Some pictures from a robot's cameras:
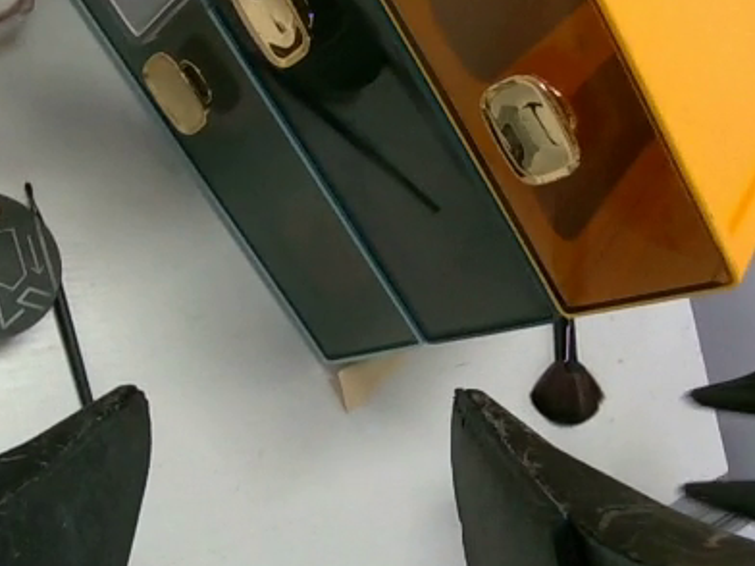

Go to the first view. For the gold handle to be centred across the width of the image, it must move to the left.
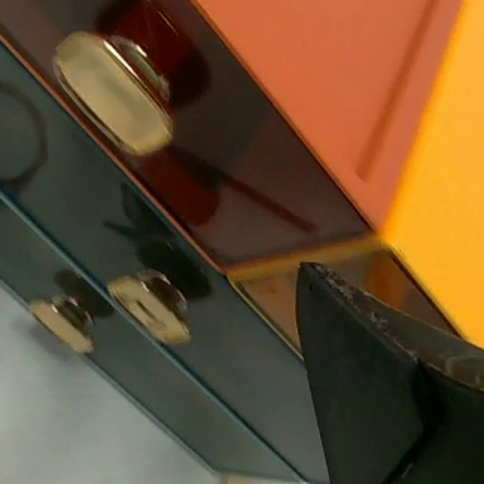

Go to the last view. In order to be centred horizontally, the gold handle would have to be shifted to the right.
